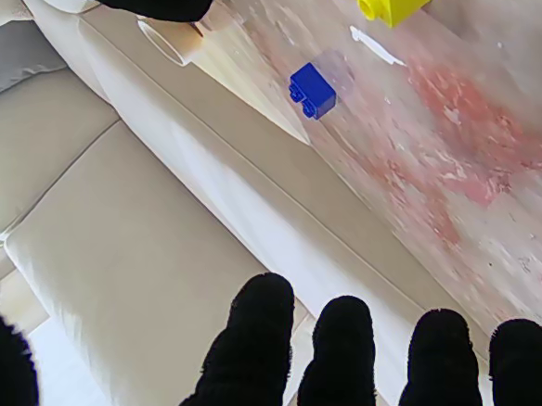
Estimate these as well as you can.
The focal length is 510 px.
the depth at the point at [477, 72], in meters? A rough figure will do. Roughly 0.18 meters.
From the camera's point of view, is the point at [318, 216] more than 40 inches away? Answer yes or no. No
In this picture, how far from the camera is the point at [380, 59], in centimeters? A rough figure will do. Roughly 25 centimeters.
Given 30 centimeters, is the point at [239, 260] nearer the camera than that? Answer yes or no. No
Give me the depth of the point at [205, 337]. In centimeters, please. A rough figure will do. 57 centimeters from the camera.
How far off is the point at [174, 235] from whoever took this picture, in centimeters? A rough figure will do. 62 centimeters from the camera.
